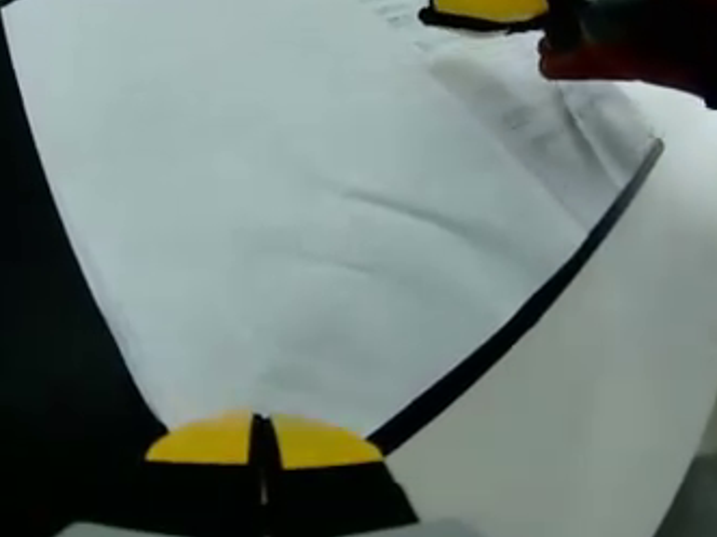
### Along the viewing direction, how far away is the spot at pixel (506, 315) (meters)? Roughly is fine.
I'd estimate 0.16 meters.

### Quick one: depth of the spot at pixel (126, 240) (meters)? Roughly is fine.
Roughly 0.14 meters.

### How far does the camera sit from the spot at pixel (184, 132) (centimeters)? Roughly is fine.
The depth is 17 centimeters.

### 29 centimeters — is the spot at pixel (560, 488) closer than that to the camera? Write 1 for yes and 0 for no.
1

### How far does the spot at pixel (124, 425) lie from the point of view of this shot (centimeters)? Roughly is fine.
Estimated at 11 centimeters.

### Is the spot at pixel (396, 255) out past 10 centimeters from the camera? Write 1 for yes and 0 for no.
1

